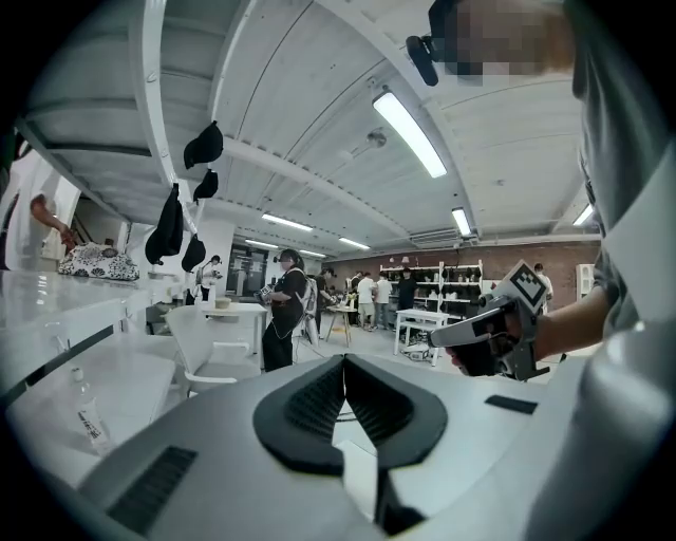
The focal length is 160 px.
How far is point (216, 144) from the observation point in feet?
1.637

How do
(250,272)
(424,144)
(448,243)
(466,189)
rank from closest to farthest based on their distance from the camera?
1. (424,144)
2. (466,189)
3. (448,243)
4. (250,272)

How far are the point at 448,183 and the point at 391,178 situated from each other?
0.942 metres

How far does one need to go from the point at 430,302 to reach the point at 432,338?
14.485 ft

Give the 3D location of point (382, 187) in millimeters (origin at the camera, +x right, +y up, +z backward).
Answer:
(739, 1502, -2558)

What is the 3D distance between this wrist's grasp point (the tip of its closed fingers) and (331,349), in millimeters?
2853

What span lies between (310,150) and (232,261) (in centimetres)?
406.9

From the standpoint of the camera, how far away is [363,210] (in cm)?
310.7

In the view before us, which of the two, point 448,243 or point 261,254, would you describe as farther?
point 261,254

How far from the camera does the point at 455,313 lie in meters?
3.333

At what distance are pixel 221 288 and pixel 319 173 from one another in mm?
4304

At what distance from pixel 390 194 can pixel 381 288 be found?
7.591 feet

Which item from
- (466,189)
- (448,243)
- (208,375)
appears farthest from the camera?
(448,243)

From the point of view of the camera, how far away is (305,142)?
5.599 ft

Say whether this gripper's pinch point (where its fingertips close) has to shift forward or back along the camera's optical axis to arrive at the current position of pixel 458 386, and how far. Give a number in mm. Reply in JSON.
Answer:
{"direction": "back", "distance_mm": 59}

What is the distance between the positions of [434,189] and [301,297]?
8.945 ft

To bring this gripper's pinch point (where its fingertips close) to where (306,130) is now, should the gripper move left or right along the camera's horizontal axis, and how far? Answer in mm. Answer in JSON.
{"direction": "left", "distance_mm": 415}

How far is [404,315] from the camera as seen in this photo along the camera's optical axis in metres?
2.553

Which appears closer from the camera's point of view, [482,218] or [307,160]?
[307,160]

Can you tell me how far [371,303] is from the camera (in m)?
4.075

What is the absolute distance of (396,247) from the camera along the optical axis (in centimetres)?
492.4

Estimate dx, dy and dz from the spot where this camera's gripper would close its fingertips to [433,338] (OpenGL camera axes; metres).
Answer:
(0.118, -0.036, -0.080)

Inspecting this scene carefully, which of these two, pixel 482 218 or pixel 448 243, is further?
pixel 448 243

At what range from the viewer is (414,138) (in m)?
1.150

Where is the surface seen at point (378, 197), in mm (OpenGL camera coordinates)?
(729, 1462, -2855)

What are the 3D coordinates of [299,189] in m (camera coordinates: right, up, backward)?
(-0.760, 1.539, -2.698)

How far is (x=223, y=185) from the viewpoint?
255.2 cm
